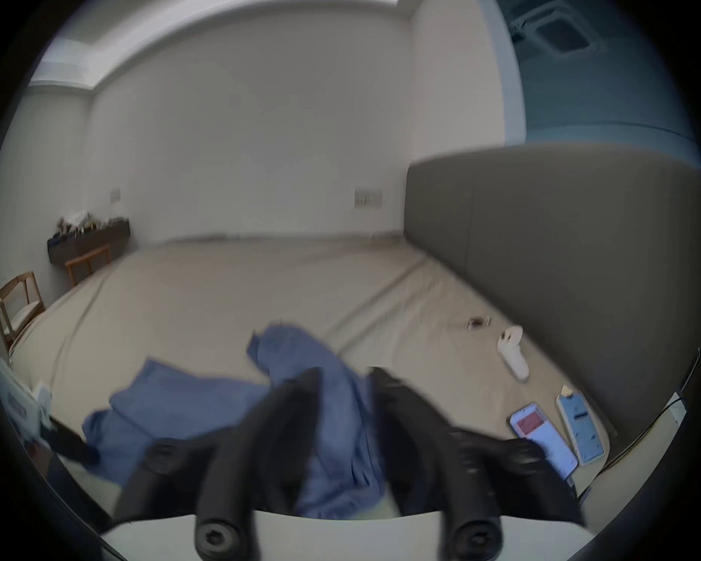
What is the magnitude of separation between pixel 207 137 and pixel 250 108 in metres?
0.358

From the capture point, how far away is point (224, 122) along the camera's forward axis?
1.015m

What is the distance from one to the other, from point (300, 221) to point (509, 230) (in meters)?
1.191

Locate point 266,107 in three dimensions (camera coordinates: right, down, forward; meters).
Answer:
(-0.538, -1.107, 1.014)

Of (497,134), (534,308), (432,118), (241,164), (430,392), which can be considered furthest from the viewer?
(241,164)

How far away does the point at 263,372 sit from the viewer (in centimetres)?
32.7

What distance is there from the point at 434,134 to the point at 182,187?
68.45 inches

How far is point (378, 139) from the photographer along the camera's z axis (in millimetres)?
1159

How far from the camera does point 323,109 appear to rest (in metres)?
1.058

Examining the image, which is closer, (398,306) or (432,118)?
(398,306)

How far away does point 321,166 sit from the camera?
1216 mm

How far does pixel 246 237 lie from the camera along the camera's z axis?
4.030 ft

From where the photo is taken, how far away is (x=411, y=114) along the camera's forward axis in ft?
3.562

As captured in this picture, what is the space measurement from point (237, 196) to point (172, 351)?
1.214 metres

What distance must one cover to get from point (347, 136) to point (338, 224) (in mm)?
580

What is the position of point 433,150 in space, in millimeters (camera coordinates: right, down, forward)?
(493, -765, 1059)

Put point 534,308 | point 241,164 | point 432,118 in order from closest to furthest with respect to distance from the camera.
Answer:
1. point 534,308
2. point 432,118
3. point 241,164

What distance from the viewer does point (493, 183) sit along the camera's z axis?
53.7 cm

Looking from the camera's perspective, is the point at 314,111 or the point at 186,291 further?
the point at 314,111

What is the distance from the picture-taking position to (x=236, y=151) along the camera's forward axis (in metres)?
1.117

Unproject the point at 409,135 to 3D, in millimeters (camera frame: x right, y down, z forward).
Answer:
(382, -933, 1148)

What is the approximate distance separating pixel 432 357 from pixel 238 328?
0.420 m
